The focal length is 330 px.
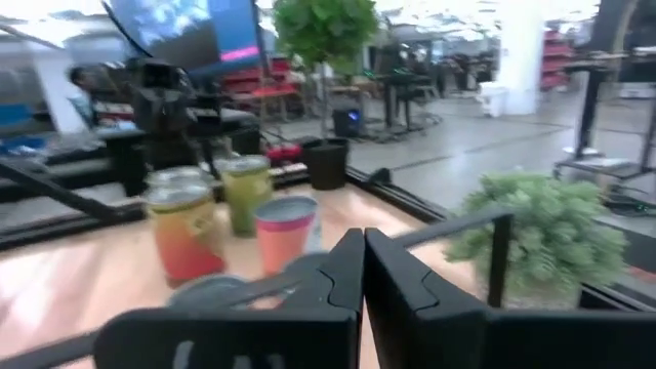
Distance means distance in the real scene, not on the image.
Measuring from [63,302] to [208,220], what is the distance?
0.206m

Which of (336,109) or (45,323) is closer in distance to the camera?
(45,323)

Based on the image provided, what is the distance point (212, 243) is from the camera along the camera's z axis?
378mm

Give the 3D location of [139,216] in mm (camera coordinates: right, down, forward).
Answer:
(-368, 60, 610)

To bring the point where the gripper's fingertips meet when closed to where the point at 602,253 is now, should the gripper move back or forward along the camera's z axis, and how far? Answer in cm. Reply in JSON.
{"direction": "forward", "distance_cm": 15.3}

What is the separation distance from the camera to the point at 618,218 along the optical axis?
90.45 inches

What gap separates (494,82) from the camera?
4.548 meters

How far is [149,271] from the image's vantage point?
0.437 m

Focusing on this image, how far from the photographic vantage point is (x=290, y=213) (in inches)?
14.05

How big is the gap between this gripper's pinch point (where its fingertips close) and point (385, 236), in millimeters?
15

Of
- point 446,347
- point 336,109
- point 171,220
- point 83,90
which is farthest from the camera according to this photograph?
point 336,109

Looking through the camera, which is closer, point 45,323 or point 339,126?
point 45,323

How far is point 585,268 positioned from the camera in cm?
26.4

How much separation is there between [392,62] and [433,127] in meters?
1.034

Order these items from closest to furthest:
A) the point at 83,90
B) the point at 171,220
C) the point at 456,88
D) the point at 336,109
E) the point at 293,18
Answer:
the point at 171,220 → the point at 83,90 → the point at 293,18 → the point at 336,109 → the point at 456,88

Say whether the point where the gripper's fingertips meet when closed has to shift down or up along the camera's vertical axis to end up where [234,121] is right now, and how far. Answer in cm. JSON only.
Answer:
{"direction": "up", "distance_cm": 13.7}

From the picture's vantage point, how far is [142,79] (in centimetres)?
50.2

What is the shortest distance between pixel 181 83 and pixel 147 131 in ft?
0.363

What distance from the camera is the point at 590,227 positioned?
0.267m

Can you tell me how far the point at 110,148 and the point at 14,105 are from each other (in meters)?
3.361

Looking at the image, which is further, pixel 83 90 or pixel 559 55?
pixel 559 55

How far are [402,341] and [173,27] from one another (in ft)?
5.109

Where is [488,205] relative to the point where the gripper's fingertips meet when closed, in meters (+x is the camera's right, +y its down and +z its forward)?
(0.130, 0.000, 0.187)

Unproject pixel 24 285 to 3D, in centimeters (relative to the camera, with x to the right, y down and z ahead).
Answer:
(-40.6, 13.1, 42.2)

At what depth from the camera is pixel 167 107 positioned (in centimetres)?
48.0

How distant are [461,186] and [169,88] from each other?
104.65 inches

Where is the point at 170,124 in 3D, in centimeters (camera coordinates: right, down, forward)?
(-24.9, -9.2, 49.1)
